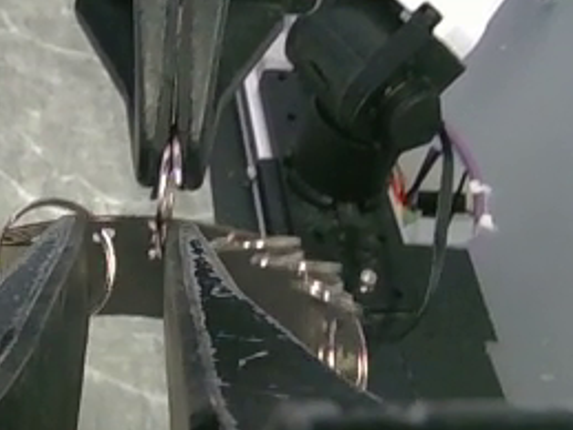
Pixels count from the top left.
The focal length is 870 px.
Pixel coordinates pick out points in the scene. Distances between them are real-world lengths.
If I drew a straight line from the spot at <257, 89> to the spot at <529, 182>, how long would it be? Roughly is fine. 20 centimetres
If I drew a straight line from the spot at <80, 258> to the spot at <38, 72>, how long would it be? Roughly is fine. 48 centimetres
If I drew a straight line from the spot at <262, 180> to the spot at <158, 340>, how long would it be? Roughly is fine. 14 centimetres
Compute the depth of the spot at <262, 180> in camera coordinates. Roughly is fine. 56 centimetres
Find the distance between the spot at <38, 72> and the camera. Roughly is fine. 57 centimetres
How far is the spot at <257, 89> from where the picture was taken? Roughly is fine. 61 centimetres
